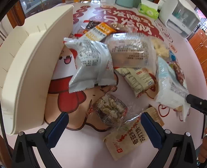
The silver packet at (91, 65) lies at roughly 4.8 inches from the camera.
The point at (51, 87) lies at roughly 6.1 inches from the camera.
The point at (70, 75) lies at roughly 6.7 inches from the camera.
The point at (134, 54) lies at roughly 5.5 inches from the camera.
